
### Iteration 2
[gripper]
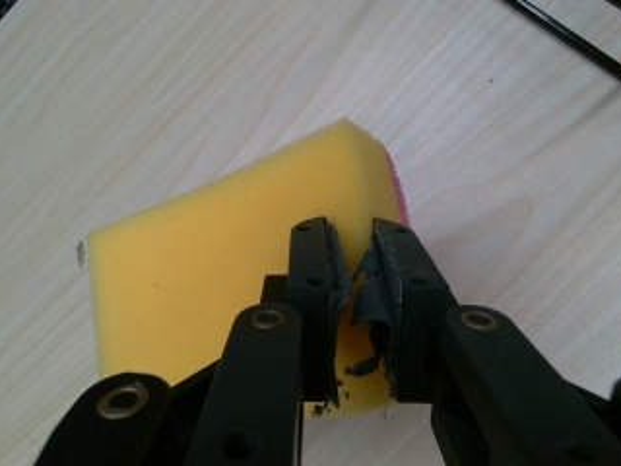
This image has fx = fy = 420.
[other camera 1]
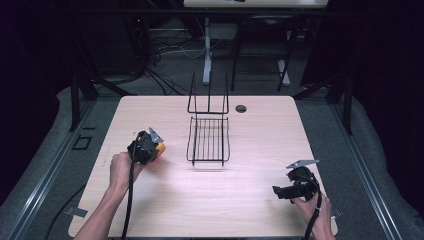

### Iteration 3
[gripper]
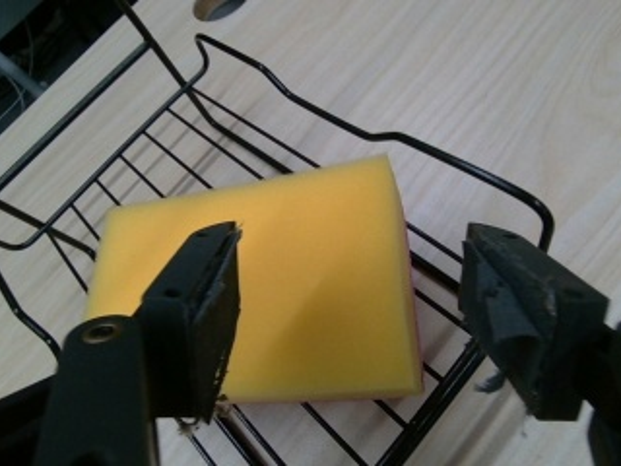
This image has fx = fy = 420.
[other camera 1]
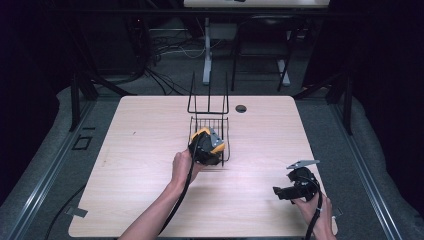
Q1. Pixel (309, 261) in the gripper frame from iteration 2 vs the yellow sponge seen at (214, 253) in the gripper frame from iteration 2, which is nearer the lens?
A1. pixel (309, 261) in the gripper frame from iteration 2

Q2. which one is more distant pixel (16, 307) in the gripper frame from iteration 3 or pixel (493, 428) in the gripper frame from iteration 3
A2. pixel (16, 307) in the gripper frame from iteration 3

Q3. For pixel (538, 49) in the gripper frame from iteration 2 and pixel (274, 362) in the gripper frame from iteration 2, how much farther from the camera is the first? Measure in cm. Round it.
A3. 12

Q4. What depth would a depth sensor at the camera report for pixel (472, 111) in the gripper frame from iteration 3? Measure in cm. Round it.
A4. 21

